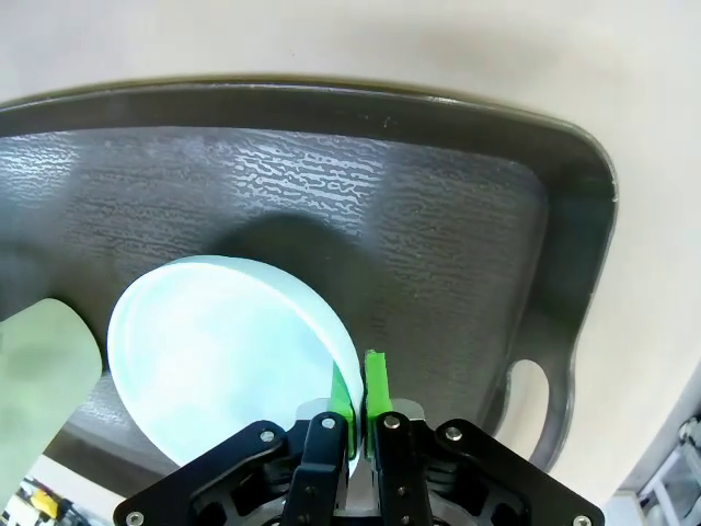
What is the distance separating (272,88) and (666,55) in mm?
164

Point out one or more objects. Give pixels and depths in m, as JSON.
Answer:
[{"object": "light blue bowl", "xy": [220, 351], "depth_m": 0.158}]

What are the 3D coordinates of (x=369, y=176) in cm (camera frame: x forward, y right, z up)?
(15.2, 0.5, 3.7)

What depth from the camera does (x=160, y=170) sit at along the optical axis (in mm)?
159

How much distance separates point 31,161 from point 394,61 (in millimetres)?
198

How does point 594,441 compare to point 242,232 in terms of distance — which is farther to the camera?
point 594,441

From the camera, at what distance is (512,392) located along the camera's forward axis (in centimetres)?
18.1

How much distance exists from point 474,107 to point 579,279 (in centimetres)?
7.8

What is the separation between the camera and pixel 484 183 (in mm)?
149

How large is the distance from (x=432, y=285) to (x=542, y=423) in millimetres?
100

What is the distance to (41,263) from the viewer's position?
19.0 cm

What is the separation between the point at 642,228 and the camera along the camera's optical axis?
5.79 inches

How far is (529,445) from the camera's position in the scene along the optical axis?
0.190m

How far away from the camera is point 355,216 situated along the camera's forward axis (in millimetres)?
159

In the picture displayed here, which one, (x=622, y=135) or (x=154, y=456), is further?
(x=154, y=456)

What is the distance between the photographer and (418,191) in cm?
15.3

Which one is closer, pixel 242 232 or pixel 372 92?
pixel 372 92

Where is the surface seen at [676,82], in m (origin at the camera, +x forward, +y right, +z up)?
(0.118, 0.140, 0.082)
